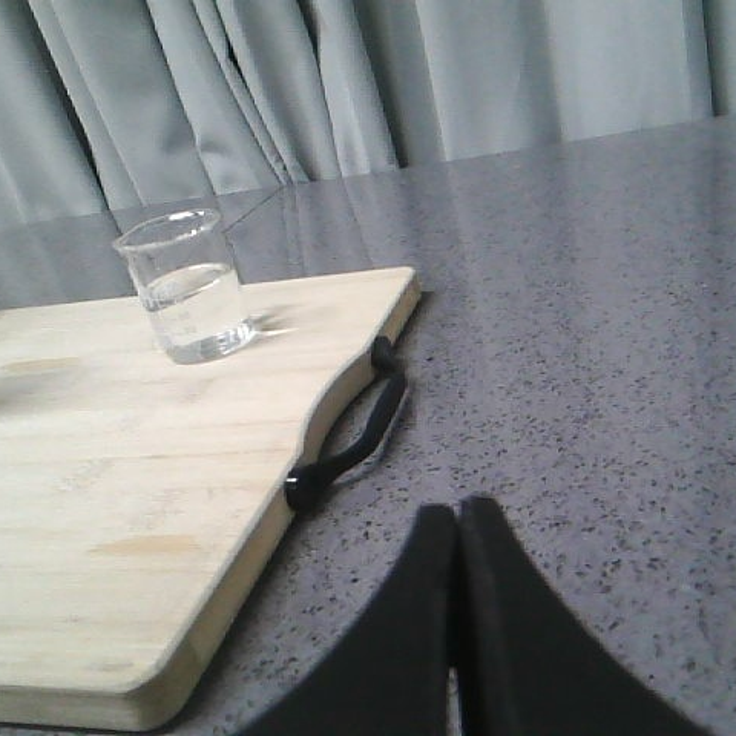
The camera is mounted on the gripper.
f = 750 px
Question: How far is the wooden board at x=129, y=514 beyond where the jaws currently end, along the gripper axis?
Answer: About 118 millimeters.

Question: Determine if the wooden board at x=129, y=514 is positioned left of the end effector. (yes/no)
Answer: yes

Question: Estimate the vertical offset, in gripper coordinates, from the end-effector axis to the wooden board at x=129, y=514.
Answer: 67 millimeters down.

